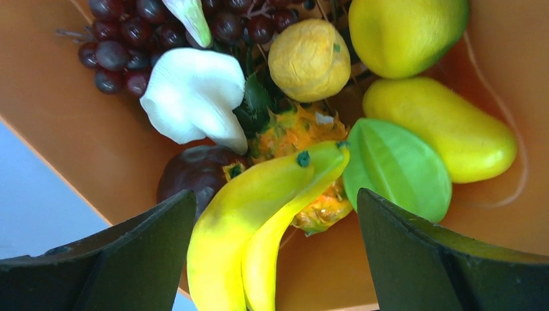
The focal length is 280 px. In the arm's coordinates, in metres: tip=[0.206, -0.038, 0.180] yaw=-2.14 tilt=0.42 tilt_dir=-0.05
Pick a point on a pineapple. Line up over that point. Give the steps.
Pineapple: at (291, 129)
Going straight down, the gripper lands at: (275, 190)
Gap right in the image ≈ -0.005 m (as if seen from straight overhead; perspective puts the point's pixel right of the landing spot)
Gap up in the image ≈ 0.002 m
Image right, in the arm's axes = (cos(yaw), sin(yaw)) = (cos(-2.14), sin(-2.14)) = (-0.539, -0.842)
Image up, in the arm's axes = (-sin(yaw), cos(yaw)) = (0.842, -0.539)
Move = gap right · image right + gap up · image up = -0.005 · (-0.539, -0.842) + 0.002 · (0.842, -0.539) = (0.004, 0.003) m
New position = tip + move = (0.206, -0.038) + (0.004, 0.003) = (0.210, -0.035) m
Length of the move = √(0.004² + 0.003²) = 0.005 m
Lined up already (within 0.02 m)? 0.005 < 0.02, so yes
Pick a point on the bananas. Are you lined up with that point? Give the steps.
Bananas: at (259, 214)
Going straight down, the gripper lands at: (275, 190)
Gap right in the image ≈ -0.008 m
Gap up in the image ≈ -0.012 m
Image right, in the arm's axes = (cos(yaw), sin(yaw)) = (cos(-2.14), sin(-2.14)) = (-0.539, -0.842)
Image up, in the arm's axes = (-sin(yaw), cos(yaw)) = (0.842, -0.539)
Move = gap right · image right + gap up · image up = -0.008 · (-0.539, -0.842) + (-0.012) · (0.842, -0.539) = (-0.006, 0.013) m
New position = tip + move = (0.206, -0.038) + (-0.006, 0.013) = (0.200, -0.025) m
Length of the move = √((-0.006)² + 0.013²) = 0.014 m
Lined up (within 0.02 m)? 0.014 < 0.02, so yes
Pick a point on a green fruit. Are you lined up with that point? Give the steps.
Green fruit: at (395, 168)
Going straight down, the gripper lands at: (275, 190)
Gap right in the image ≈ 0.068 m
Gap up in the image ≈ -0.002 m
Image right, in the arm's axes = (cos(yaw), sin(yaw)) = (cos(-2.14), sin(-2.14)) = (-0.539, -0.842)
Image up, in the arm's axes = (-sin(yaw), cos(yaw)) = (0.842, -0.539)
Move = gap right · image right + gap up · image up = 0.068 · (-0.539, -0.842) + (-0.002) · (0.842, -0.539) = (-0.038, -0.056) m
New position = tip + move = (0.206, -0.038) + (-0.038, -0.056) = (0.168, -0.094) m
Length of the move = √((-0.038)² + (-0.056)²) = 0.068 m
Lined up (within 0.02 m)? 0.068 ≥ 0.02, so no
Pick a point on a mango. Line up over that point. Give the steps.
Mango: at (440, 129)
Going straight down, the gripper lands at: (275, 190)
Gap right in the image ≈ 0.093 m
Gap up in the image ≈ 0.018 m
Image right, in the arm's axes = (cos(yaw), sin(yaw)) = (cos(-2.14), sin(-2.14)) = (-0.539, -0.842)
Image up, in the arm's axes = (-sin(yaw), cos(yaw)) = (0.842, -0.539)
Move = gap right · image right + gap up · image up = 0.093 · (-0.539, -0.842) + 0.018 · (0.842, -0.539) = (-0.035, -0.088) m
New position = tip + move = (0.206, -0.038) + (-0.035, -0.088) = (0.171, -0.126) m
Length of the move = √((-0.035)² + (-0.088)²) = 0.095 m
Lined up already (within 0.02 m)? 0.095 ≥ 0.02, so no
